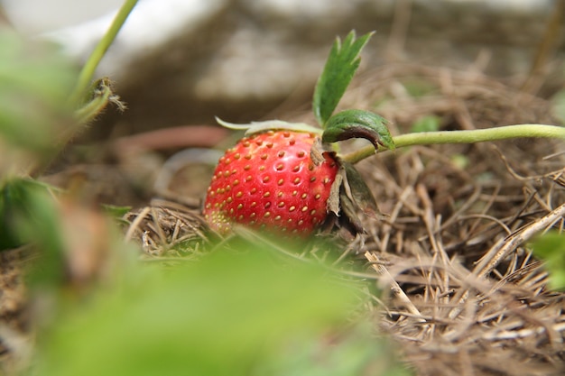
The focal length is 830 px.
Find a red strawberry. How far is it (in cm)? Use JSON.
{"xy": [272, 184], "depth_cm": 18.2}
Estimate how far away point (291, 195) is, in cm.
18.1
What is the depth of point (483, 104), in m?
0.25
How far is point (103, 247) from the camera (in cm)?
13.9
